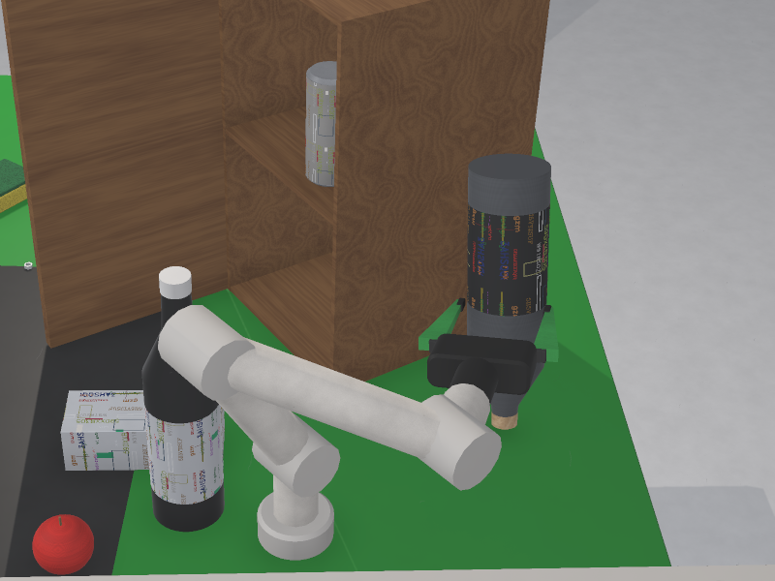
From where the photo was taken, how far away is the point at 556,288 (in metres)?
1.793

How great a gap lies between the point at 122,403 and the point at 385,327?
319 mm

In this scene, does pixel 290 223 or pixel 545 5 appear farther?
pixel 290 223

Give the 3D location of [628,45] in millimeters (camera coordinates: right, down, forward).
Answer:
(780, -793, 4345)

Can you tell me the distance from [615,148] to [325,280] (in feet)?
7.136

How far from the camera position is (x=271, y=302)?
67.97 inches

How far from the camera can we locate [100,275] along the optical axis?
162.4 centimetres

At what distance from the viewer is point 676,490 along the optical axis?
2661mm

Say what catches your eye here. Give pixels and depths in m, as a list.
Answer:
- bottle (508,256): 1.418 m

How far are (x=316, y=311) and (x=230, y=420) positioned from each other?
227 mm

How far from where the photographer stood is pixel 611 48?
4322mm

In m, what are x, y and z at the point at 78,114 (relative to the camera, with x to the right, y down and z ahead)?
(-0.344, -0.196, 1.493)

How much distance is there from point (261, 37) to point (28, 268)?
0.466m

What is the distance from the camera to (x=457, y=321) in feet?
5.447

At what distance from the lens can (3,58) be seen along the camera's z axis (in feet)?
13.387

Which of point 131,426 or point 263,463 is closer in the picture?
point 263,463

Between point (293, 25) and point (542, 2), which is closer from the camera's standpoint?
point (542, 2)

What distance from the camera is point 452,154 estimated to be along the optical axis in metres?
1.503
